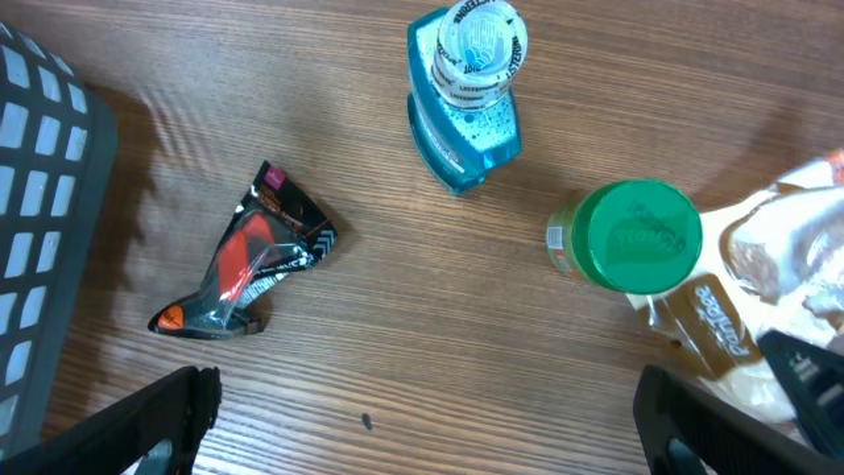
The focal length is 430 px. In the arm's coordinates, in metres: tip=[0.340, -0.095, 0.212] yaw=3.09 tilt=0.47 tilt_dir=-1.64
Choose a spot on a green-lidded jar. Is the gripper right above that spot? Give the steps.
Green-lidded jar: at (625, 235)
Going straight down, the gripper lands at: (418, 289)
Gap right in the image ≈ 0.115 m
Gap up in the image ≈ 0.039 m
Image right, in the arm's axes = (cos(yaw), sin(yaw)) = (cos(3.09), sin(3.09)) = (-0.999, 0.052)
Image up, in the arm's axes = (-sin(yaw), cos(yaw)) = (-0.052, -0.999)
Move = gap right × image right + gap up × image up = 0.115 × (-0.999, 0.052) + 0.039 × (-0.052, -0.999) = (-0.117, -0.033) m
New position = tip + move = (0.340, -0.095) + (-0.117, -0.033) = (0.223, -0.128) m
Distance to move = √((-0.117)² + (-0.033)²) = 0.122 m
Lined up (within 0.02 m)? 0.122 ≥ 0.02, so no
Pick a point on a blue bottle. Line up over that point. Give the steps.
Blue bottle: at (467, 40)
Going straight down, the gripper lands at: (418, 289)
Gap right in the image ≈ 0.017 m
Gap up in the image ≈ 0.102 m
Image right, in the arm's axes = (cos(yaw), sin(yaw)) = (cos(3.09), sin(3.09)) = (-0.999, 0.052)
Image up, in the arm's axes = (-sin(yaw), cos(yaw)) = (-0.052, -0.999)
Move = gap right × image right + gap up × image up = 0.017 × (-0.999, 0.052) + 0.102 × (-0.052, -0.999) = (-0.022, -0.101) m
New position = tip + move = (0.340, -0.095) + (-0.022, -0.101) = (0.318, -0.196) m
Distance to move = √((-0.022)² + (-0.101)²) = 0.103 m
Lined up before moving (within 0.02 m)? 0.103 ≥ 0.02, so no
